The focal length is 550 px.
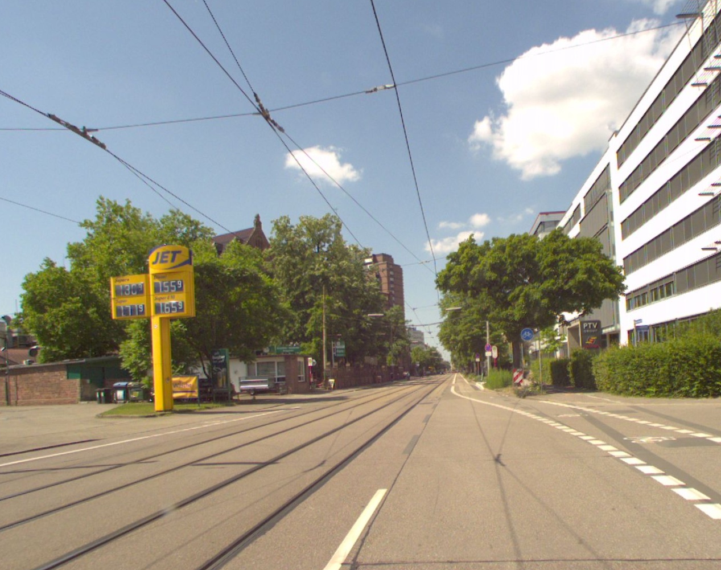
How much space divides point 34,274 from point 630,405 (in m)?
50.9

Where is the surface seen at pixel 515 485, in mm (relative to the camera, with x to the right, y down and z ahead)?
(1957, 2460, 6473)

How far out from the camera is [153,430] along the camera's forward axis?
20.5 metres

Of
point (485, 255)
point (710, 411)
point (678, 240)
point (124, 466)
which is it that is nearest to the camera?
point (124, 466)

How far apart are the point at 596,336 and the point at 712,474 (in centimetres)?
4915

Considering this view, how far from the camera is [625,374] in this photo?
20.8 metres

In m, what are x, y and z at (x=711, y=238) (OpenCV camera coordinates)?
(20.20, -2.70, 30.30)

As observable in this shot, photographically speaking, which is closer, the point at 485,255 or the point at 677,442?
the point at 677,442

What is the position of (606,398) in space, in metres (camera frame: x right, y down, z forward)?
(9.88, 4.43, 20.75)

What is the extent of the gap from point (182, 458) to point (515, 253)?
20.9 m

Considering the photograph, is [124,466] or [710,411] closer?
[124,466]

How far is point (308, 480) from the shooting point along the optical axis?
787cm

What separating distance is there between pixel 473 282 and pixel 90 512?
85.5ft

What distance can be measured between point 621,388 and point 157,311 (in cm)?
2108

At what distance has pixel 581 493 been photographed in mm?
5871

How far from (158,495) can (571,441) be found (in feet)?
23.4

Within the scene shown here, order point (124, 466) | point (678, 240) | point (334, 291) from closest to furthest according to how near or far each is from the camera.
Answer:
point (124, 466), point (678, 240), point (334, 291)

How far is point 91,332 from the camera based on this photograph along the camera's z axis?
153ft

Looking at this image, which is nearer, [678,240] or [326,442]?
[326,442]

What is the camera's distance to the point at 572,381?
104ft

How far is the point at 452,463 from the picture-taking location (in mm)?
8451

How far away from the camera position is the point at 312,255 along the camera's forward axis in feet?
236

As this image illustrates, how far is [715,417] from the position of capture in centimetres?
1215
